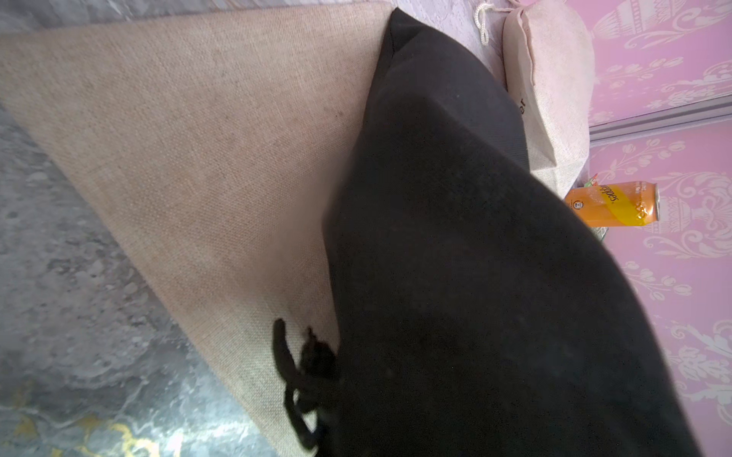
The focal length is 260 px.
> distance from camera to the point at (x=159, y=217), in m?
The depth is 0.107 m.
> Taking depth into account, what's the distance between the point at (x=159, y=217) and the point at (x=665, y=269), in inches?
It comes to 34.1 in.
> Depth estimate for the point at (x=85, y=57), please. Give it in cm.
Roughly 9.5 cm from the viewpoint.
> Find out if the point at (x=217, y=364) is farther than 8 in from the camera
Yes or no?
No
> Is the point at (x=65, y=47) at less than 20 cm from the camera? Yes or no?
Yes
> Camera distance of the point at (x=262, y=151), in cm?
It's 13.4 cm away.
